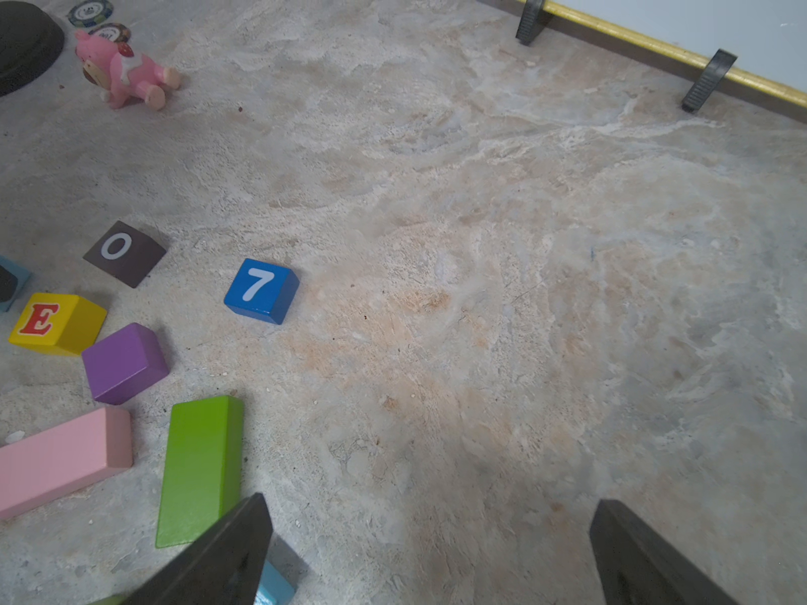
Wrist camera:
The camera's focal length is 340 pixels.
The pink block at pixel (78, 452) is where the green block at pixel (203, 461) has to end up. Which way does it move, left or right?
1. left
2. right
Answer: 1
Horizontally, relative to the yellow cube at pixel (58, 326), is the green block at pixel (203, 461) left or right in the picture?
1. right
2. left
Answer: 1
On screen, must the pink block at pixel (78, 452) move down or up to reach the yellow cube at pixel (58, 326)?
1. down
2. up
Answer: 2
Looking from the green block at pixel (203, 461) in the image, is the yellow cube at pixel (58, 326) up or down?
1. down
2. up
Answer: 2
